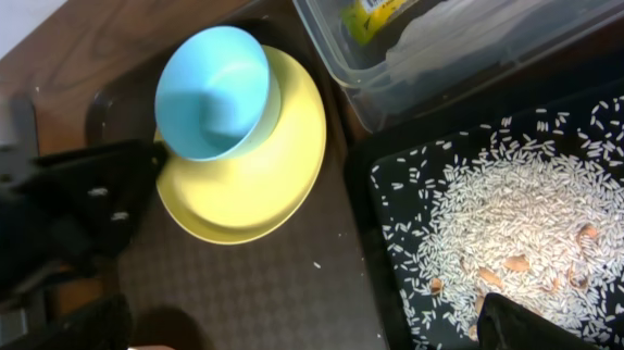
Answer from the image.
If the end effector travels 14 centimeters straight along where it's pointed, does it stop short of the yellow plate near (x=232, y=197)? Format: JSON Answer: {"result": true}
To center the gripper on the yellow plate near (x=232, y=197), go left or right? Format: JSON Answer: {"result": "left"}
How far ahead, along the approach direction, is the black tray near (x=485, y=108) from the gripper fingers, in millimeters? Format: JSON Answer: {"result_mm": 188}
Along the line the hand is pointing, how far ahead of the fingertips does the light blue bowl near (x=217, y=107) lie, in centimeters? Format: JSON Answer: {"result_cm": 28.0}
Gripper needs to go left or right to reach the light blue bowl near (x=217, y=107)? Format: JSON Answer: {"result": "left"}
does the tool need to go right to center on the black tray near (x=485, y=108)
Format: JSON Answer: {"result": true}
